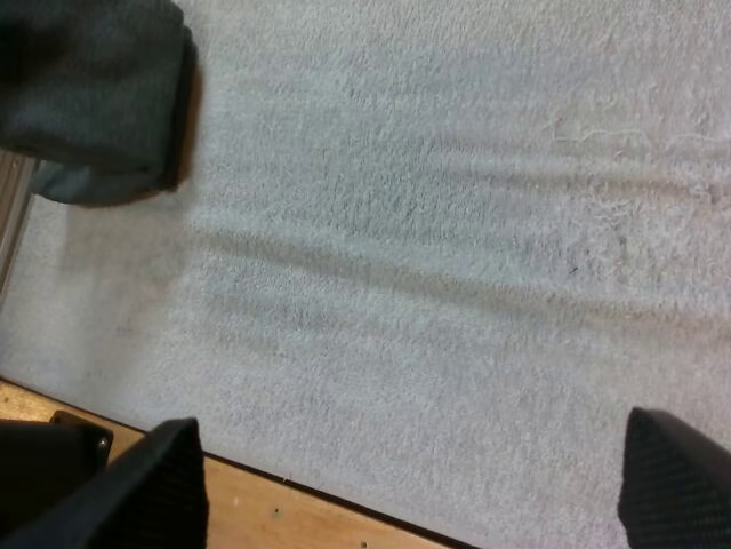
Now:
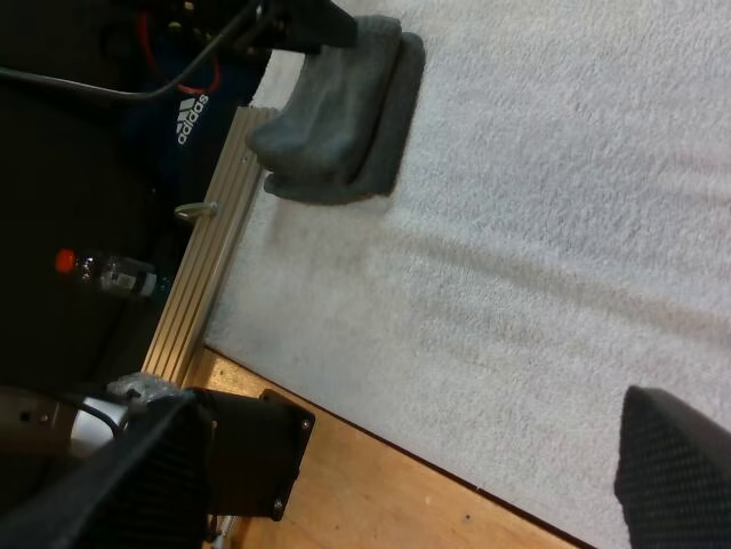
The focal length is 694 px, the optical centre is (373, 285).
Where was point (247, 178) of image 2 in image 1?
[19, 183]
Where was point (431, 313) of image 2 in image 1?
[227, 309]
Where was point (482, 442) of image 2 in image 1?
[286, 432]
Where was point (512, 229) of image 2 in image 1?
[301, 216]
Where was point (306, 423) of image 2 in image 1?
[104, 442]
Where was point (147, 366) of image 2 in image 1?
out of view
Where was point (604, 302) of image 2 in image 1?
[390, 280]
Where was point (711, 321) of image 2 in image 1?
[481, 288]
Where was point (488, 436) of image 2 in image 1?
[291, 426]
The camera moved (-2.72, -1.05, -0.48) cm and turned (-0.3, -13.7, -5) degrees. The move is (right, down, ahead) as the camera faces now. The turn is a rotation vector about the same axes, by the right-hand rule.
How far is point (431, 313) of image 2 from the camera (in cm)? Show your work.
In image 1: (227, 309)
Lens distortion: small
Without the rotation = (227, 309) rotated by (0.3, 13.7, 5) degrees = (394, 300)
Parallax in x = 394 - 431 = -37 px
Pixels from centre = 394 - 373 = 21 px
Depth = (focal length * move right - pixels from centre * move ahead) / parallax = (694 * (-2.72) - 21 * (-0.48)) / (-37) = (-1887.68 - (-10.08)) / (-37) = -1877.6 / (-37) = 50.7 cm
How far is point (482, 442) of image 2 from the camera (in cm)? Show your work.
In image 1: (286, 432)
Lens distortion: small
Without the rotation = (286, 432) rotated by (0.3, 13.7, 5) degrees = (440, 427)
Parallax in x = 440 - 482 = -42 px
Pixels from centre = 440 - 373 = 67 px
Depth = (focal length * move right - pixels from centre * move ahead) / parallax = (694 * (-2.72) - 67 * (-0.48)) / (-42) = (-1887.68 - (-32.16)) / (-42) = -1855.52 / (-42) = 44.2 cm
